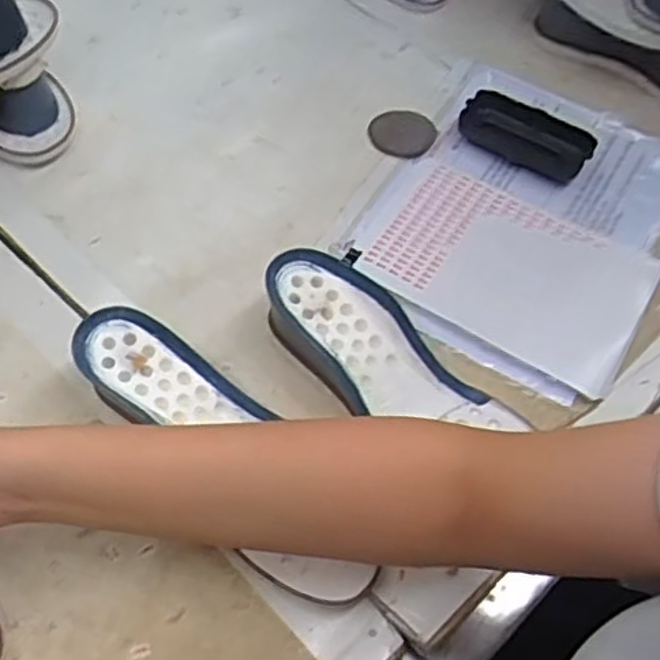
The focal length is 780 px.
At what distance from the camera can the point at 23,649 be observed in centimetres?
42.3

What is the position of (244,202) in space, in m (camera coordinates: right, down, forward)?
(-0.071, -0.102, 0.640)

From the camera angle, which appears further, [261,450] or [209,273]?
[209,273]

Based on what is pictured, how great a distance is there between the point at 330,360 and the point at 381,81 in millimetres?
338

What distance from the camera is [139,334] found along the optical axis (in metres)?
0.501

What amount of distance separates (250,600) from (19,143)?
0.425 metres

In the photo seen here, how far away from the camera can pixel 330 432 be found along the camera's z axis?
15.74 inches

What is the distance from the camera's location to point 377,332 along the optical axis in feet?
1.753

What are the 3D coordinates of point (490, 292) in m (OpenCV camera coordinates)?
(0.120, -0.027, 0.612)

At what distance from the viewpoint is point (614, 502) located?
353 mm

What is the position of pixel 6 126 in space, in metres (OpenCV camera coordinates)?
(-0.271, -0.169, 0.646)

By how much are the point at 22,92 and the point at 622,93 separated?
53.3 centimetres

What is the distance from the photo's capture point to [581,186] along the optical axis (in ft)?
2.265

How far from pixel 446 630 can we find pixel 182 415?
0.686 ft

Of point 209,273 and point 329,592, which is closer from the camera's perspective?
point 329,592

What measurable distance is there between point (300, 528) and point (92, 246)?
31.5 cm

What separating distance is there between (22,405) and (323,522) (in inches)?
9.77

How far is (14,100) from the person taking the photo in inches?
25.45

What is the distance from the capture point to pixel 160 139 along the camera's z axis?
2.186ft

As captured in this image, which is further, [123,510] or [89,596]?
[89,596]

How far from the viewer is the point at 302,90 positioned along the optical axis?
0.735 meters

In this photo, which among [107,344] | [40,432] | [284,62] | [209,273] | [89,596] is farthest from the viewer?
[284,62]

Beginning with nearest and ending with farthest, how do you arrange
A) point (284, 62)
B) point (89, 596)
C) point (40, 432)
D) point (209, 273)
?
point (40, 432)
point (89, 596)
point (209, 273)
point (284, 62)
